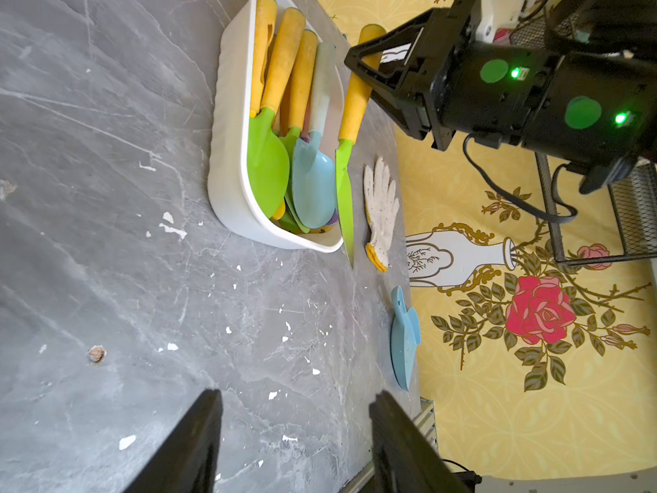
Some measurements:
Depth aside, aligning with the shovel seen at 313,167 needs a move of 3 cm to the right and 1 cm up.
Using the gripper's own axes, the move from the fingertips to the white storage box seen at 237,211 is 4 cm to the left, 0 cm up and 16 cm forward.
To be level with the shovel seen at 313,167, the gripper must still advance 26 cm.
